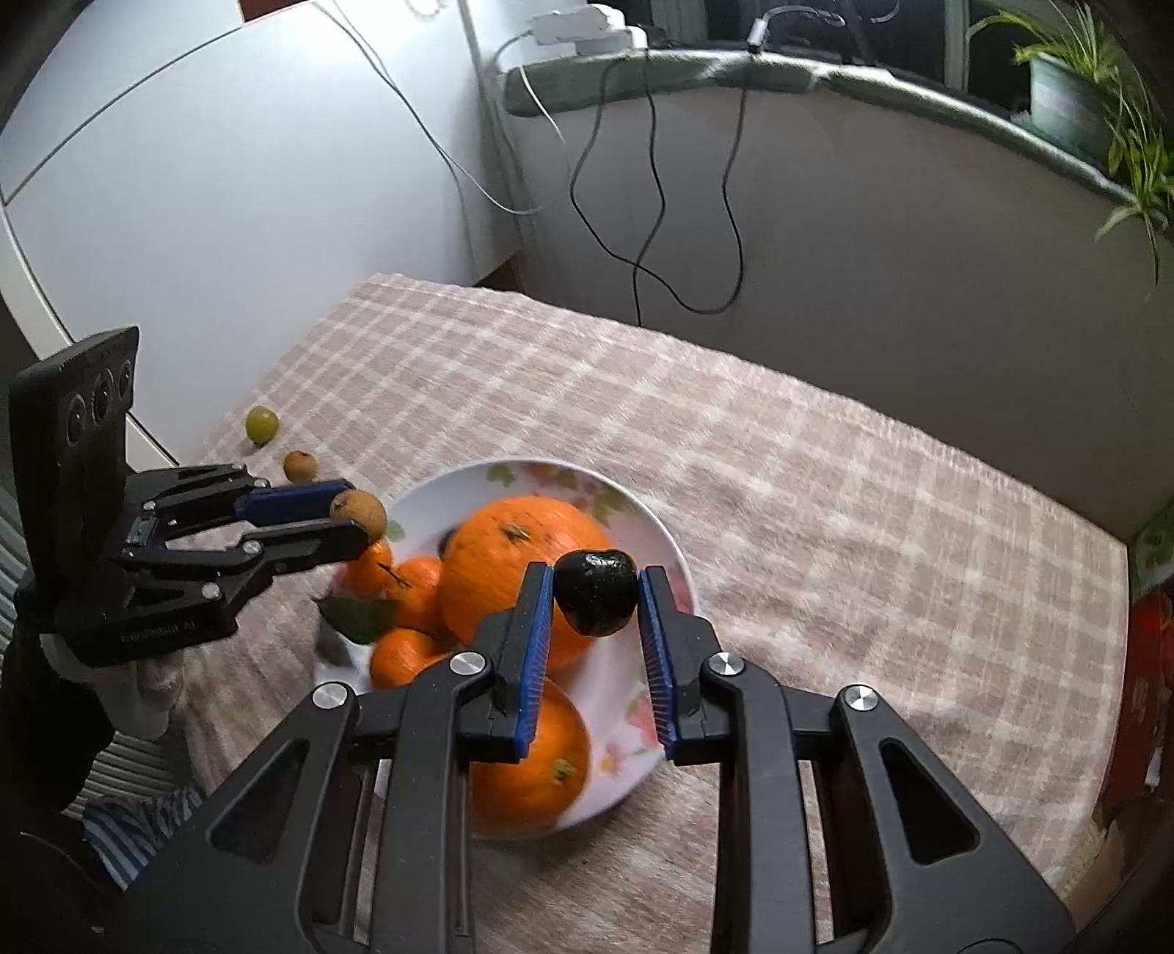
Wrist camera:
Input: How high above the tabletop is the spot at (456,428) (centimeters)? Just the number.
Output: 0.0
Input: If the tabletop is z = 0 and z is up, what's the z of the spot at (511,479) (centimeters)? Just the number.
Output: 2.7
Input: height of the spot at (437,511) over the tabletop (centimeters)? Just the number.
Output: 2.4
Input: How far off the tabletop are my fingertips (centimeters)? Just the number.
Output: 8.4
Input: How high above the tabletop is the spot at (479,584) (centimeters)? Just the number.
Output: 6.2
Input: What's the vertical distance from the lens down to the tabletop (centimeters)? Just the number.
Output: 20.8
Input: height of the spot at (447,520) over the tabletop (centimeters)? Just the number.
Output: 2.0
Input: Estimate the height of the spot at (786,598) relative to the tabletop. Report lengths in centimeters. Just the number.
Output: 0.0
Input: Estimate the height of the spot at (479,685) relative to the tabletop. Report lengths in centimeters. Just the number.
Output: 12.8
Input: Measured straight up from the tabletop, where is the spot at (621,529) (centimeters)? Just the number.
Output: 2.5
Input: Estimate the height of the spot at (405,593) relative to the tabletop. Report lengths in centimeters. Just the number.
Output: 3.7
